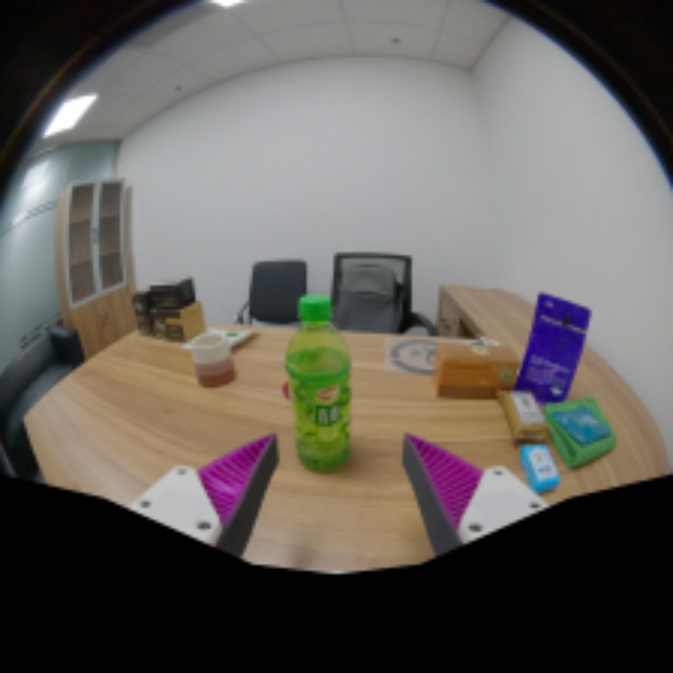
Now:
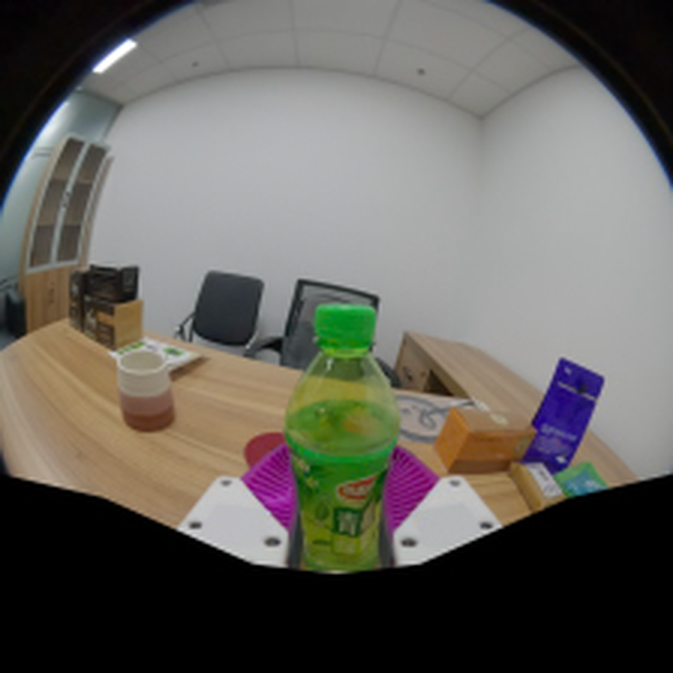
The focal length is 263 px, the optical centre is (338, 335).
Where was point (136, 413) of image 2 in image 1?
[208, 374]
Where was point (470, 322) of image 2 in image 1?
[503, 268]
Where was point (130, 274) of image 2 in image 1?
[186, 285]
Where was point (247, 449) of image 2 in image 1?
[284, 387]
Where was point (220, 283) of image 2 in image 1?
[267, 271]
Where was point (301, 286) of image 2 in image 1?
[339, 260]
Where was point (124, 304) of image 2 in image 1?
[187, 308]
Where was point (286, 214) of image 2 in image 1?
[313, 198]
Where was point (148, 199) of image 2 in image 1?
[181, 213]
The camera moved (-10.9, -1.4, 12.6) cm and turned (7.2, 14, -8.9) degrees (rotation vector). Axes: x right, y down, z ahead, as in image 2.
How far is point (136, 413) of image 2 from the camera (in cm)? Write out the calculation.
Same point in image 1: (208, 374)
Lens distortion: too large to triangulate
Depth ≈ 22.7 cm
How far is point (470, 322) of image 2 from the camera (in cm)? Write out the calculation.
Same point in image 1: (503, 268)
Lens distortion: too large to triangulate
Depth ≈ 143.9 cm
